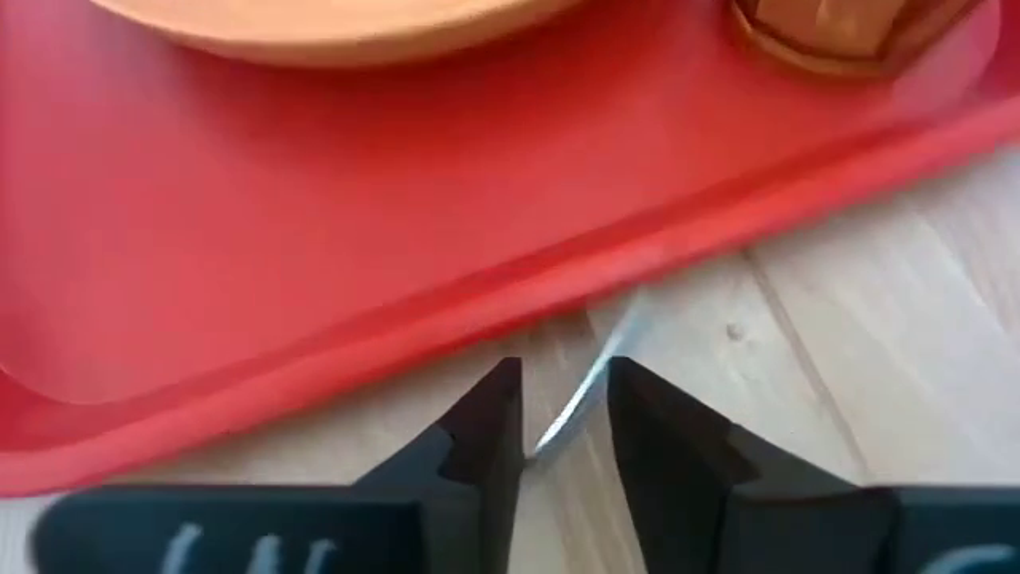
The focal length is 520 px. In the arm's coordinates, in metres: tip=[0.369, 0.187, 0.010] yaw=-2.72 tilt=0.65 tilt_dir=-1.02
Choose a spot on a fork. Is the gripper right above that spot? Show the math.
Fork: at (582, 391)
Going straight down, the gripper lands at: (561, 384)
Gap right in the image ≈ 0.005 m
Gap up in the image ≈ -0.002 m
Image right, in the arm's axes = (cos(yaw), sin(yaw)) = (cos(-2.72), sin(-2.72)) = (-0.912, -0.409)
Image up, in the arm's axes = (-sin(yaw), cos(yaw)) = (0.409, -0.912)
Move = gap right * image right + gap up * image up = 0.005 * (-0.912, -0.409) + (-0.002) * (0.409, -0.912) = (-0.005, 0.000) m
New position = tip + move = (0.369, 0.187) + (-0.005, 0.000) = (0.364, 0.187) m
Distance to move = sqrt((-0.005)^2 + 0.000^2) = 0.005 m
Lined up (within 0.02 m)? 0.005 < 0.02, so yes
